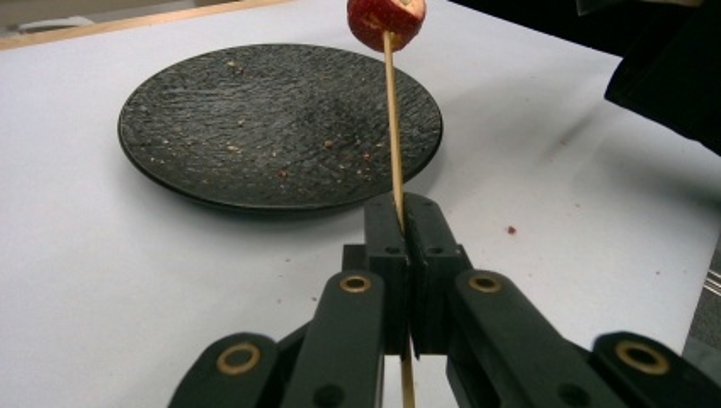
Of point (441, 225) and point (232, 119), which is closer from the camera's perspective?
point (441, 225)

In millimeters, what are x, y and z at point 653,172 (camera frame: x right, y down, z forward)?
(215, -23, 269)

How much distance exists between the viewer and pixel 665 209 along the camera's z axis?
0.239m

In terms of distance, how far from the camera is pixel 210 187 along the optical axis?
0.623 feet

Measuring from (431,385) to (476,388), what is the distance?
3.44 inches

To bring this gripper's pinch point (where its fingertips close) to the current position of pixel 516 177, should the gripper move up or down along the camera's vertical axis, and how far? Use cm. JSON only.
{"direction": "up", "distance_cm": 2.6}

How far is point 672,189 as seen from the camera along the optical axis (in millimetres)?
256

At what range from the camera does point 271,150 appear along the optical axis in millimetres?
234

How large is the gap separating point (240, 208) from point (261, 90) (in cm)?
13.8

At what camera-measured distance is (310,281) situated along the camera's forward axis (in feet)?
0.586

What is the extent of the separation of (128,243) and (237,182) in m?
0.061

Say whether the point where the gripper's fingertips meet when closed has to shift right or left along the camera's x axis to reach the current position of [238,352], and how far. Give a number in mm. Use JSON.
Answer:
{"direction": "left", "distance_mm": 29}

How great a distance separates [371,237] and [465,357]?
32 millimetres

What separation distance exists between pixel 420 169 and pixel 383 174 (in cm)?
2.2

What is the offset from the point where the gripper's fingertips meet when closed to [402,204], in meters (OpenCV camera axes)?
(0.002, -0.007, -0.007)

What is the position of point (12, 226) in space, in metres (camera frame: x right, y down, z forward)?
(-0.176, 0.011, 0.185)

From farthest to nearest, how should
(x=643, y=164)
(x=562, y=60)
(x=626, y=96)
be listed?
(x=562, y=60), (x=643, y=164), (x=626, y=96)

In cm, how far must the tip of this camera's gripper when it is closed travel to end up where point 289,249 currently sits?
9.2

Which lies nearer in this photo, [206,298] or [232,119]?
[206,298]

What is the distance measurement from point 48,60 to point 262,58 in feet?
0.604

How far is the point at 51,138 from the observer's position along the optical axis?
0.239 meters

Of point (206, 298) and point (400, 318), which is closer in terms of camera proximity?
point (400, 318)

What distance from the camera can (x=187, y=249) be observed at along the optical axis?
18.5cm

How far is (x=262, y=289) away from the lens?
172 millimetres

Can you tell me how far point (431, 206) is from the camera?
10.1 centimetres

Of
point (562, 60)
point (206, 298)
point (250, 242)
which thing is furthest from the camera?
point (562, 60)

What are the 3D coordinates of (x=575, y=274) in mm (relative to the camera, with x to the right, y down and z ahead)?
(114, 37, 194)
